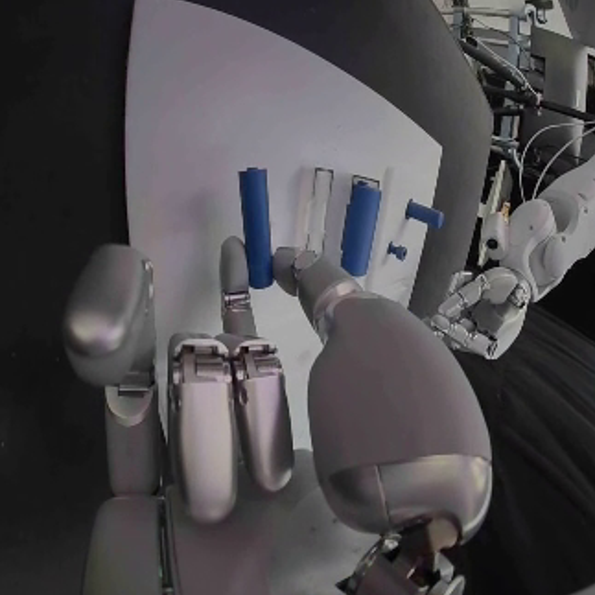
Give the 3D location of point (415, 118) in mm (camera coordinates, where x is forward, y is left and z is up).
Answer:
(243, -137, 167)

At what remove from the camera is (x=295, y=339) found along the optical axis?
219 millimetres

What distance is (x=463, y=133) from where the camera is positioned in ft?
1.200

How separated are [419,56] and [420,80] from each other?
23mm

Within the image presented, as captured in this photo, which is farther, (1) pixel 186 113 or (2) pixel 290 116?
(2) pixel 290 116

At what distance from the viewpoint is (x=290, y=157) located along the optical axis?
15.7cm

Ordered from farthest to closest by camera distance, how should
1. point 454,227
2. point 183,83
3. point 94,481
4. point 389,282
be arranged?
1. point 454,227
2. point 389,282
3. point 94,481
4. point 183,83

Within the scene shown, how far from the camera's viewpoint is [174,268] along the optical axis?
0.129m

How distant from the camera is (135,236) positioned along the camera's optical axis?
0.109 metres

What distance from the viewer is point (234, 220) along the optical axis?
146mm

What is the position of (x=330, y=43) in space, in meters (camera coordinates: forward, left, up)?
(0.146, -0.025, 0.149)

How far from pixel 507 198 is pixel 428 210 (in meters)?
1.753

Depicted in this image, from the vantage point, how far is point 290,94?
141mm

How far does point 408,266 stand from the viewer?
0.334 m

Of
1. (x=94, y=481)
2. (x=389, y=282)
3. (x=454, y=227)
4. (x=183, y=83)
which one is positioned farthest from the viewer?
(x=454, y=227)

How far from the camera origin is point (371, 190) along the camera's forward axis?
17.7 centimetres

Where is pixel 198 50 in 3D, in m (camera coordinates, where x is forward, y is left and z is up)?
(0.098, 0.050, 0.102)

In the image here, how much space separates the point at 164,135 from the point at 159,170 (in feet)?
0.047

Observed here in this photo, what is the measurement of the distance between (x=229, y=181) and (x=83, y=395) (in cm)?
13.7

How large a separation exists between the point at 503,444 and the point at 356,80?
114.0cm

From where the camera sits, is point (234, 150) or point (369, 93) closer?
point (234, 150)

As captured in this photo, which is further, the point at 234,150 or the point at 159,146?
the point at 234,150

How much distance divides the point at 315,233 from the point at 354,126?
84mm
